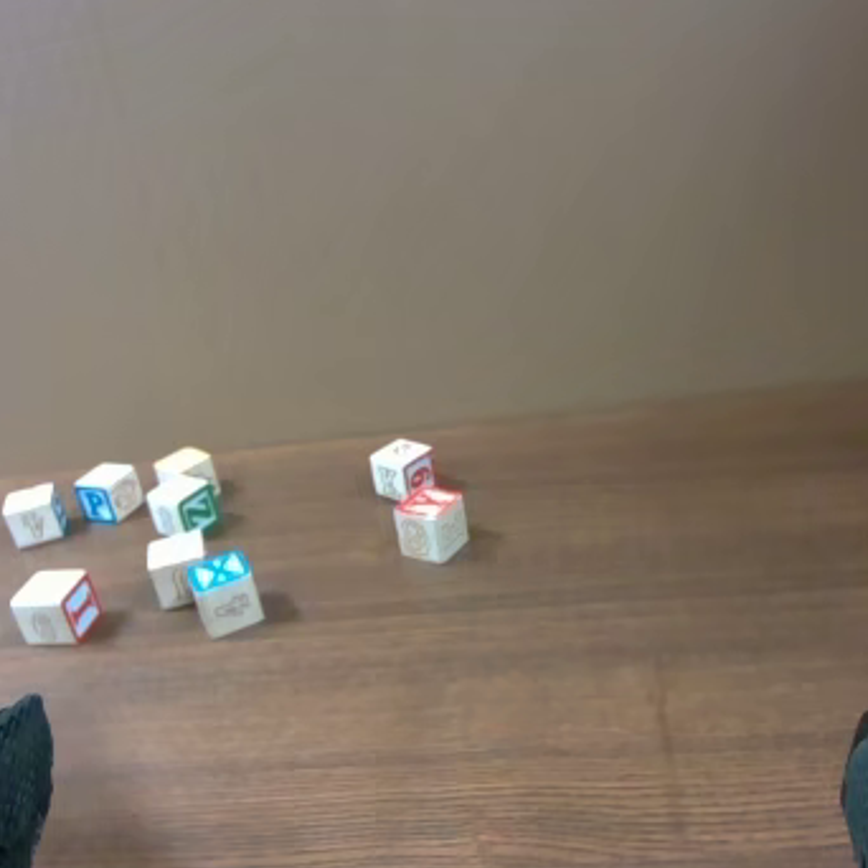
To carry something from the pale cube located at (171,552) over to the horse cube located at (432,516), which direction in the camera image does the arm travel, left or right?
Right.
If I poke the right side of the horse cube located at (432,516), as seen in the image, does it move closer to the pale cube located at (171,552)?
Yes.
